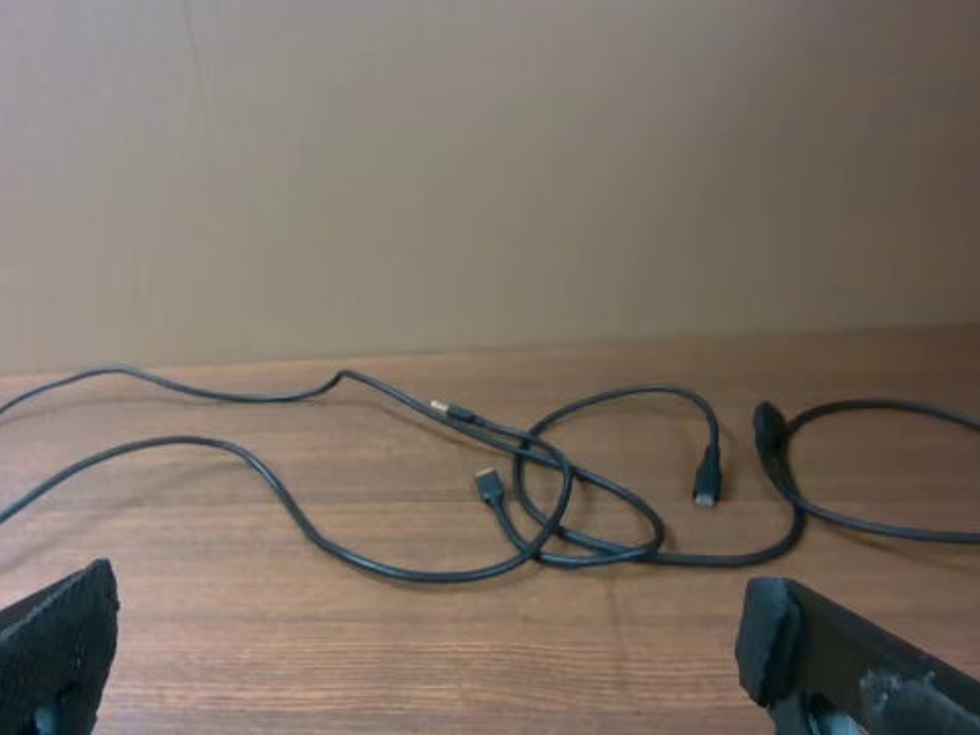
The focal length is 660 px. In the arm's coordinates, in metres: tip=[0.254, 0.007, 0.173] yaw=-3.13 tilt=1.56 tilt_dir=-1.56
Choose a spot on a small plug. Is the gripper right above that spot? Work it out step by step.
Small plug: at (711, 466)
Going straight down, the gripper lands: below the picture
Gap right in the picture ≈ 0.156 m
Gap up in the picture ≈ 0.279 m
Picture right, in the arm's axes = (cos(yaw), sin(yaw)) = (cos(-3.13), sin(-3.13)) = (-1.000, -0.012)
Picture up, in the arm's axes = (-sin(yaw), cos(yaw)) = (0.012, -1.000)
Move = gap right · picture right + gap up · picture up = 0.156 · (-1.000, -0.012) + 0.279 · (0.012, -1.000) = (-0.153, -0.281) m
Target = tip + move = (0.254, 0.007) + (-0.153, -0.281) = (0.101, -0.274) m
Distance to move = √((-0.153)² + (-0.281)²) = 0.320 m
Lined up (within 0.02 m)? 0.320 ≥ 0.02, so no
